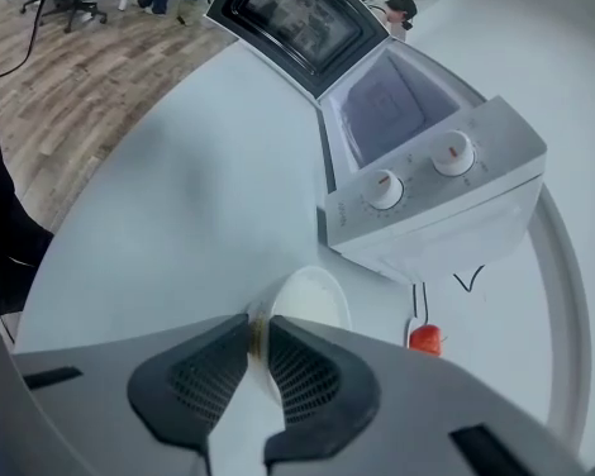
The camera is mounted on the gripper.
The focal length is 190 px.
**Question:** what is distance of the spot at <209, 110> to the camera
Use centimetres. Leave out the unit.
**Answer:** 19.1

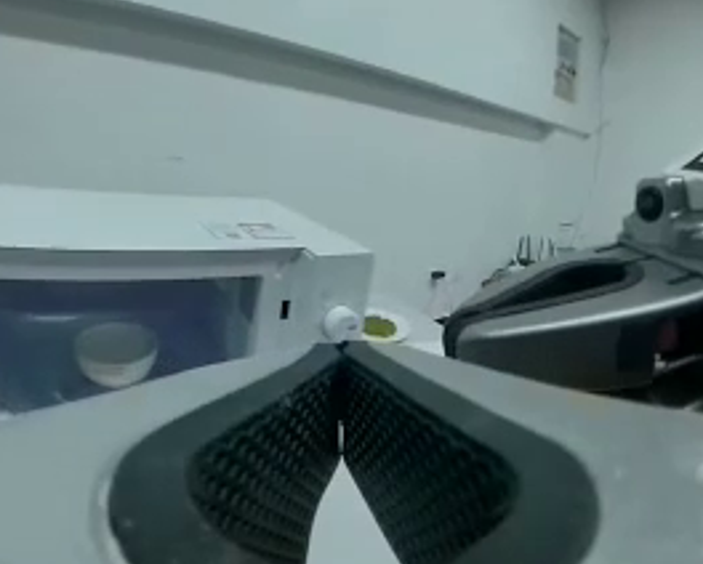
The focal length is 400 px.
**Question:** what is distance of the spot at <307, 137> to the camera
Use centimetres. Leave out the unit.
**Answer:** 162.9

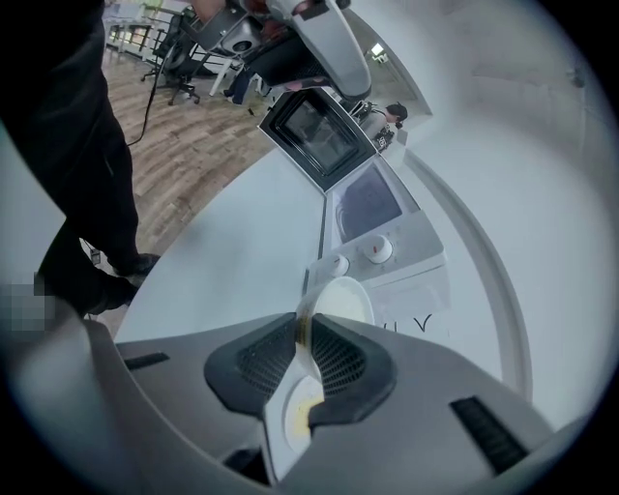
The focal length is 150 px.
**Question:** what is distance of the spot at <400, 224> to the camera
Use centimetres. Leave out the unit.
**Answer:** 19.8

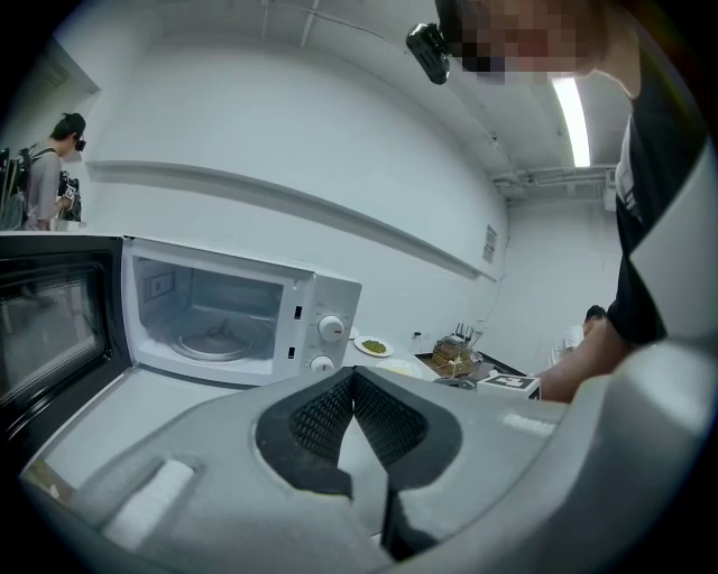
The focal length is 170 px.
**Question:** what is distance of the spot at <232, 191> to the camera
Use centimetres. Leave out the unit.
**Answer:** 102.9

